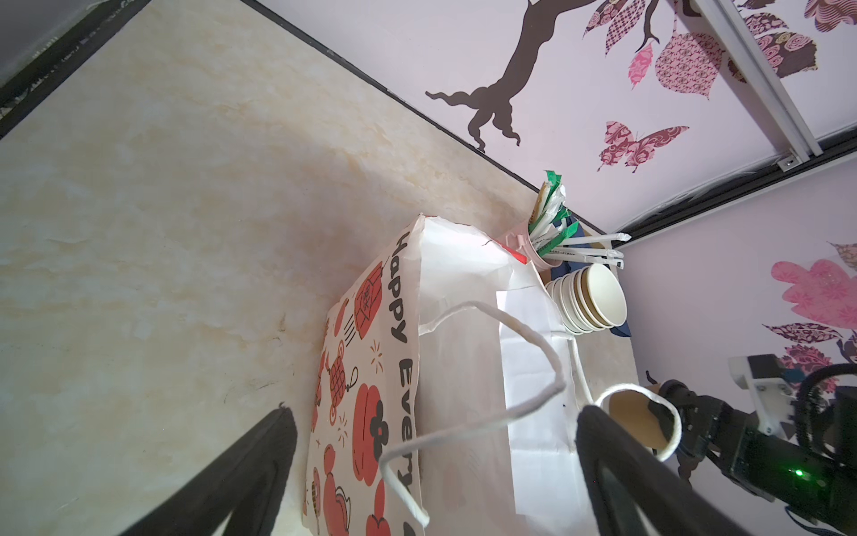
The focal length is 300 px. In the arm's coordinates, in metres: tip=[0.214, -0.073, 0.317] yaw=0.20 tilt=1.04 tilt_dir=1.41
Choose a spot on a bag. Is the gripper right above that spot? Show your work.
Bag: pixel (501, 481)
Where the gripper would land: (288, 423)
Gap right in the image ≈ 0.132 m
Gap up in the image ≈ -0.037 m
Image right, in the arm's axes = (cos(yaw), sin(yaw)) = (cos(0.20), sin(0.20)) = (0.980, 0.199)
Image up, in the arm's axes = (-sin(yaw), cos(yaw)) = (-0.199, 0.980)
Move = gap right · image right + gap up · image up = 0.132 · (0.980, 0.199) + (-0.037) · (-0.199, 0.980) = (0.137, -0.010) m
New position = tip + move = (0.214, -0.073) + (0.137, -0.010) = (0.351, -0.083) m
Distance to move = √(0.137² + (-0.010)²) = 0.137 m
Lined up (within 0.02 m)? 0.137 ≥ 0.02, so no
